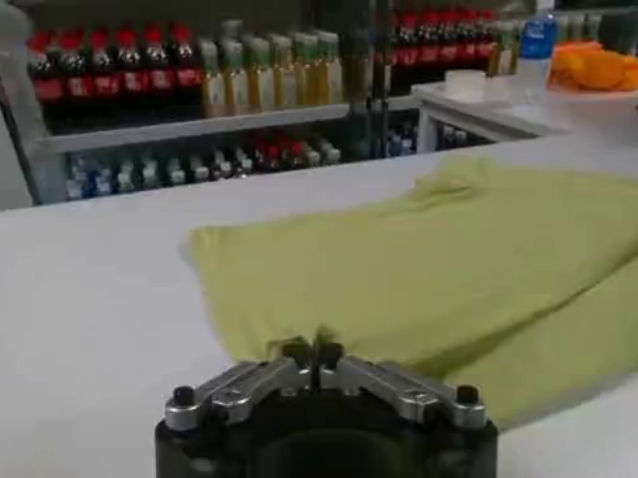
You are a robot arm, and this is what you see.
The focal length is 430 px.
The spot at pixel <169, 346> is how far from the camera?
A. 83.6 cm
B. 29.5 cm
C. 17.5 cm
D. 49.6 cm
B

The spot at pixel <96, 74> is how far from the camera?
A. 520.3 cm
B. 237.9 cm
C. 108.8 cm
C

The T-shirt at pixel <480, 260> is how far from the camera?
A. 11.9 cm
B. 38.9 cm
C. 21.5 cm
D. 70.4 cm
B

The spot at pixel <125, 122> is how far from the camera?
A. 246.1 cm
B. 115.1 cm
C. 25.2 cm
D. 53.9 cm
B

